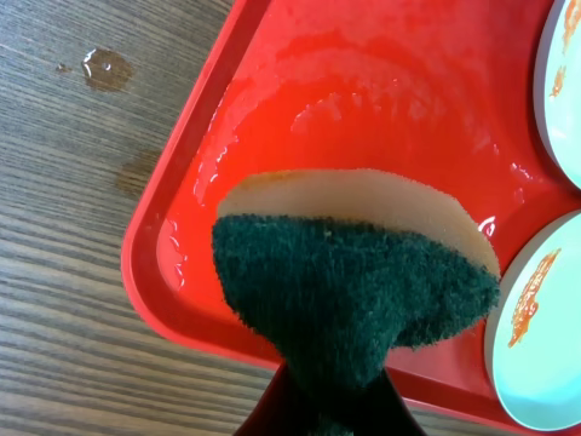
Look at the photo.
distance, fingertips to the sponge near <352, 279> - 3.6 centimeters
